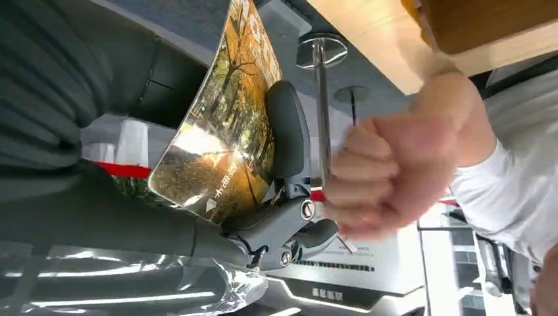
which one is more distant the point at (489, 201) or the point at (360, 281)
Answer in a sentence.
Between the point at (489, 201) and the point at (360, 281), the object deeper in the scene is the point at (360, 281).
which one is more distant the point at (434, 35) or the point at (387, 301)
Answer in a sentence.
Between the point at (434, 35) and the point at (387, 301), the object deeper in the scene is the point at (387, 301).
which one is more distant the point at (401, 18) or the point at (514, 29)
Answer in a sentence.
Between the point at (401, 18) and the point at (514, 29), the object deeper in the scene is the point at (401, 18).
